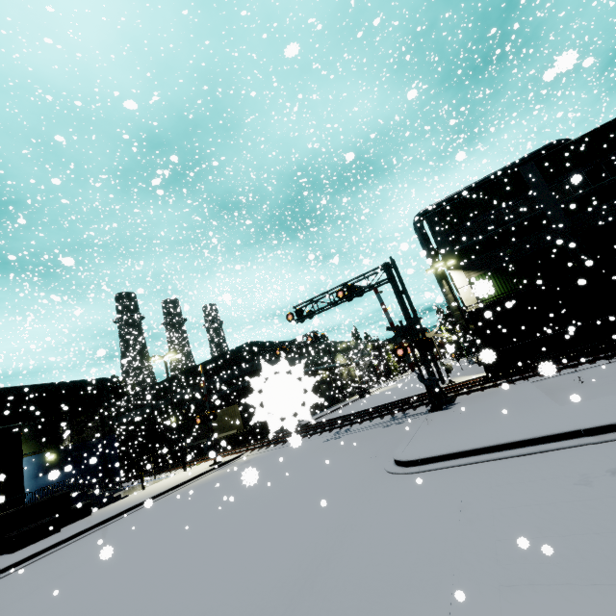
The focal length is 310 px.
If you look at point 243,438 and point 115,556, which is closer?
point 115,556

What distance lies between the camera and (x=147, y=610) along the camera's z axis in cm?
620

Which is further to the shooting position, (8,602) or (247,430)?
(247,430)

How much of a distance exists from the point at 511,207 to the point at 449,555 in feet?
93.2

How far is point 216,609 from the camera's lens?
5.49 meters

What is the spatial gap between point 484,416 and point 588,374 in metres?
6.55

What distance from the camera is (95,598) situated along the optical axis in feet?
24.8

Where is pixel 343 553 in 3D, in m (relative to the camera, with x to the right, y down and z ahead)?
(0.68, 4.78, 5.98)

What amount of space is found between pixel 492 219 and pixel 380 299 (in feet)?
51.3

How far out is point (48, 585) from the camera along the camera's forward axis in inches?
374

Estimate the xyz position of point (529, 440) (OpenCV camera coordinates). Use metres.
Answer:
(5.85, 3.49, 8.12)

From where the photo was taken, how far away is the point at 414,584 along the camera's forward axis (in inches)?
179

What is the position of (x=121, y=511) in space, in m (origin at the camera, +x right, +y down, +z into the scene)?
(-9.99, 10.92, 16.52)

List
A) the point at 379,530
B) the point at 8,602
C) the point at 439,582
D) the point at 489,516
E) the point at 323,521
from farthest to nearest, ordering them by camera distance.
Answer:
the point at 8,602
the point at 323,521
the point at 379,530
the point at 489,516
the point at 439,582

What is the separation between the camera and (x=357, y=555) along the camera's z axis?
18.9 feet

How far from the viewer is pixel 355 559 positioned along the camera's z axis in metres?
5.64

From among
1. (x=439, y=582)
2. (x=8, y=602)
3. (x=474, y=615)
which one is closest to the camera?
(x=474, y=615)

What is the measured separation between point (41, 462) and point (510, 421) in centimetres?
3427

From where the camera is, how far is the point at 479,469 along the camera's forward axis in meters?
7.88

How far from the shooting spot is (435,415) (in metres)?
15.3

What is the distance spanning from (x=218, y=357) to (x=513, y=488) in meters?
36.8

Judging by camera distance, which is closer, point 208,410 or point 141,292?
point 141,292

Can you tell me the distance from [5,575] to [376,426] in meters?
17.8
